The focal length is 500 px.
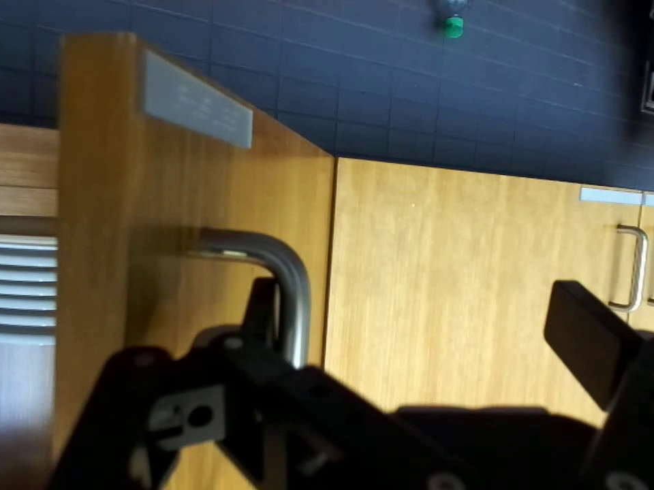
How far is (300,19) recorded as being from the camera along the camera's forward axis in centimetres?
68.8

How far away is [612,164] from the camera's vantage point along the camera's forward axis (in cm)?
105.6

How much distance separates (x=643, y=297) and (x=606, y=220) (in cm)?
12.7

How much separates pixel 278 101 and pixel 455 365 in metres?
0.421

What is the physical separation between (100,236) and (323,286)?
28.8 centimetres

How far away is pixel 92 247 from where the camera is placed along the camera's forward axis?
0.404ft

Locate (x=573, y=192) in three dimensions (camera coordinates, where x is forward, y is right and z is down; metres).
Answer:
(0.553, 0.272, -0.057)

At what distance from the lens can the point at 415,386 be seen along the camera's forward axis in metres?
0.468

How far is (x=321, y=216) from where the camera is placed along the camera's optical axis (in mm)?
373

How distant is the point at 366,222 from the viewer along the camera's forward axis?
424 millimetres

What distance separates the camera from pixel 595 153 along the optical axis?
3.354 ft

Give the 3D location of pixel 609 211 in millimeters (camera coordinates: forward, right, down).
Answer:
(586, 329, -39)

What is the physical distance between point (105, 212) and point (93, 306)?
24mm

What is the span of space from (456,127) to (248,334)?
0.794 metres

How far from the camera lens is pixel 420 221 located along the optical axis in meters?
0.452

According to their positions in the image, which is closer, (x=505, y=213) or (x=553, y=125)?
(x=505, y=213)

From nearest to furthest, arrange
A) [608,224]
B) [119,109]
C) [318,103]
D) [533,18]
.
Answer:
[119,109], [608,224], [318,103], [533,18]

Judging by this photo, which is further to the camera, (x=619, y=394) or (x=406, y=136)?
(x=406, y=136)

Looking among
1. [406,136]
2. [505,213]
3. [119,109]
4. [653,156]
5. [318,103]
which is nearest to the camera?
[119,109]

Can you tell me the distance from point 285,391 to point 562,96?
3.367 ft

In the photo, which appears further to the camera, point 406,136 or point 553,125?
point 553,125

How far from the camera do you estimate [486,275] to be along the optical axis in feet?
1.634

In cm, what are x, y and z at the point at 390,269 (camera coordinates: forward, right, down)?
(43.9, 5.5, 2.2)
